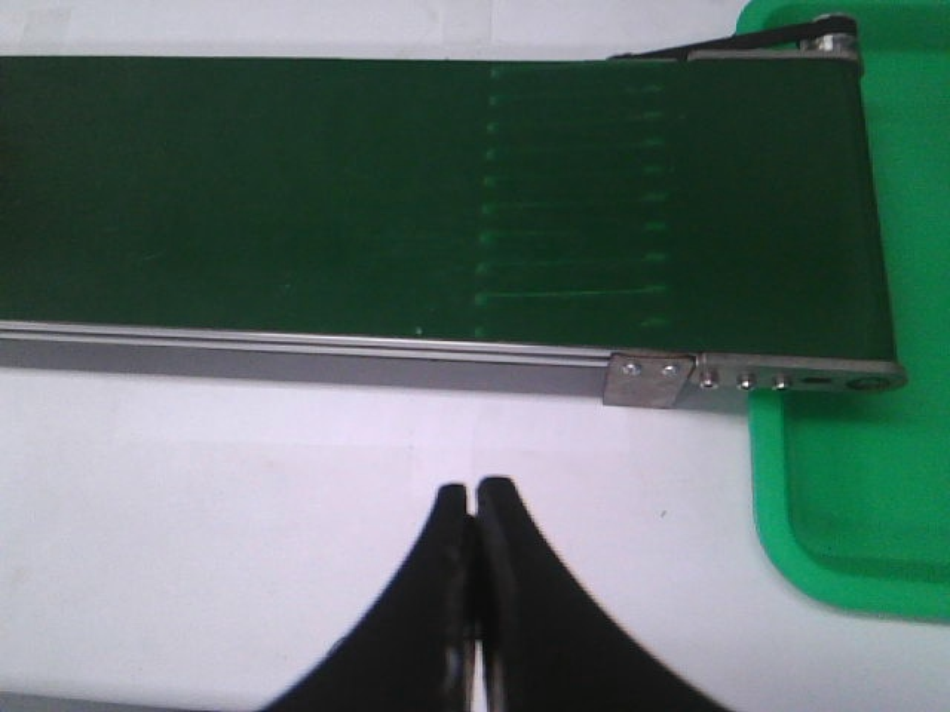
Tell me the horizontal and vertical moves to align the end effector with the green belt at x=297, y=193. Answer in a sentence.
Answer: The lateral and vertical move bringing the gripper in line with the green belt at x=297, y=193 is 8.4 cm to the left and 1.5 cm up.
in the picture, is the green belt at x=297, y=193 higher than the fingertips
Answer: Yes.
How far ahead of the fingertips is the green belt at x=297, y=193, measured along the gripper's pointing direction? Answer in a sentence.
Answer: The green belt at x=297, y=193 lies ahead of the gripper tips, along the gripper axis, by 24.1 cm.
